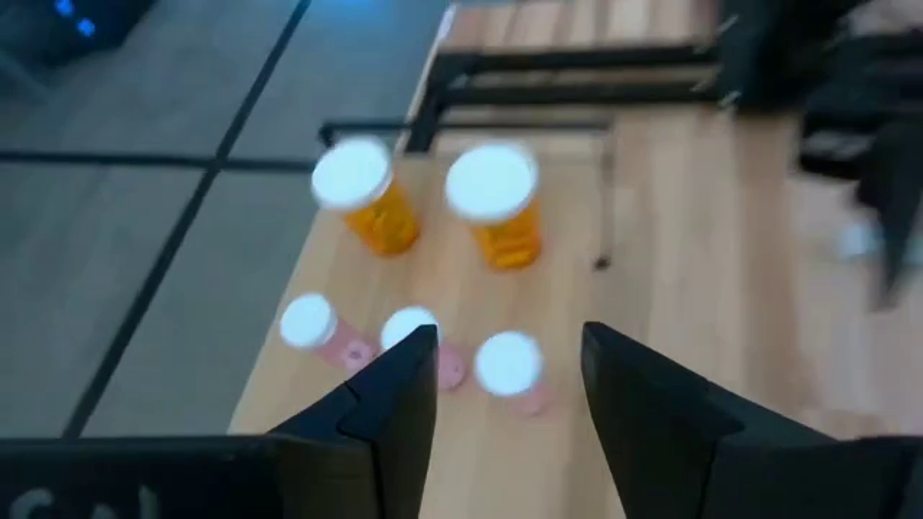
Prompt: What is the remaining forward travel for the fingers to reach the white cap at pixel 492,180?
(a) 198 millimeters
(b) 135 millimeters
Response: b

Prompt: is the gripper right of the pink vial at pixel 315,332
(a) Yes
(b) No
Response: a

Prompt: Are the gripper and the white cap at pixel 492,180 aligned to within 30 millimeters?
(a) No
(b) Yes
Response: b

Prompt: camera to the pink vial at pixel 315,332 distance pls
(a) 43 millimeters
(b) 74 millimeters
(c) 128 millimeters
(d) 221 millimeters
Response: d

